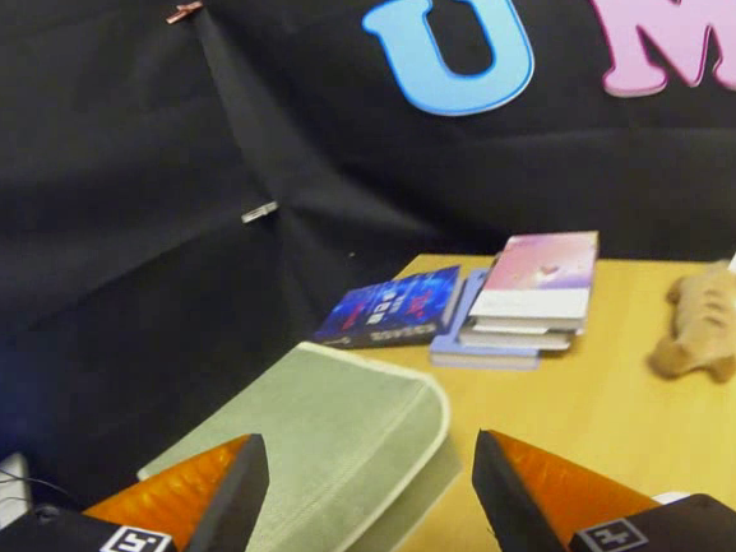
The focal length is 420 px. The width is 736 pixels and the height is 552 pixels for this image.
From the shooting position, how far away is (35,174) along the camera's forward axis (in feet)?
2.45

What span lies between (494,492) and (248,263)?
1.12m

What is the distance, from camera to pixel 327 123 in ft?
3.39

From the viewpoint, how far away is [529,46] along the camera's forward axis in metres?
0.63

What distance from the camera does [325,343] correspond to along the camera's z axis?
773mm

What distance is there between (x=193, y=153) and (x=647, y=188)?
112.5 centimetres

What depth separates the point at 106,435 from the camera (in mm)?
781

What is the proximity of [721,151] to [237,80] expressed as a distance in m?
1.25

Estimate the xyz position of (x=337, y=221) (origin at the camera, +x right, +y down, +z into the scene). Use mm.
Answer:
(-90, -184, 1211)

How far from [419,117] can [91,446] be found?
1.16 meters

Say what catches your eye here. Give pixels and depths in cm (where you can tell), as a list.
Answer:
- dark blue book (396,307): 73.4 cm
- tan plush toy (706,321): 40.6 cm
- pale green storage box (338,439)

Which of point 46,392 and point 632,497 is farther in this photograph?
point 46,392

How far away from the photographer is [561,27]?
57.0 cm

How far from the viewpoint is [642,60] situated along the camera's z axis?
51.7cm

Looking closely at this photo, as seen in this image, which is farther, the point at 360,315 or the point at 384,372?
the point at 360,315

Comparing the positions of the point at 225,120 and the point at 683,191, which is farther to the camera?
the point at 225,120

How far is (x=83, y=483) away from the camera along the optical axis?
0.70 meters

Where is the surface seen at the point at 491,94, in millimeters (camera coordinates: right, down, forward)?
(246, -416, 739)
